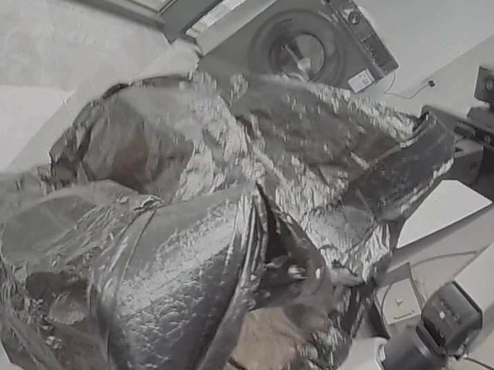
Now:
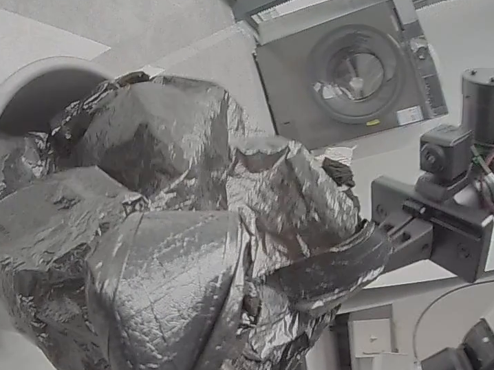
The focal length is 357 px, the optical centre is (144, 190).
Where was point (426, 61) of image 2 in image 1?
[360, 24]
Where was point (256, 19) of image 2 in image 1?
[191, 33]
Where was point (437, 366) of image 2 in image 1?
[398, 349]
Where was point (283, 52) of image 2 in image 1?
[226, 56]
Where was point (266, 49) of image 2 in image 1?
[209, 58]
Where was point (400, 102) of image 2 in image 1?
[348, 71]
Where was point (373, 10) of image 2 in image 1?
out of view
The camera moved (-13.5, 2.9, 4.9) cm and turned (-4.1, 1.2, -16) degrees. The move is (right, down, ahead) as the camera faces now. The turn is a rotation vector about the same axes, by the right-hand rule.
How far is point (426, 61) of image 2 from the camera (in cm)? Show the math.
Match in image 1: (360, 24)
Lens distortion: too large to triangulate
Depth: about 127.1 cm
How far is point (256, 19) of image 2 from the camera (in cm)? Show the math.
Match in image 1: (191, 33)
Lens distortion: too large to triangulate
Depth: about 176.8 cm
